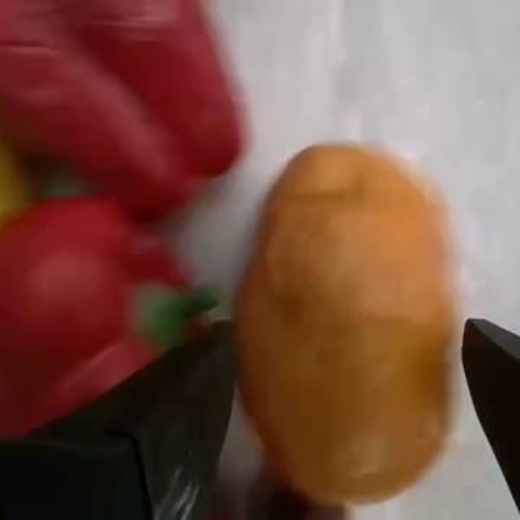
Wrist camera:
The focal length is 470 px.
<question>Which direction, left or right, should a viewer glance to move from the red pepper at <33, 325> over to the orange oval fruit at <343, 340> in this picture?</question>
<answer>right</answer>
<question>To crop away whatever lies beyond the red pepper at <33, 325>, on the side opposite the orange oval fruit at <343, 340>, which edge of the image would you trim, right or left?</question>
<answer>left</answer>
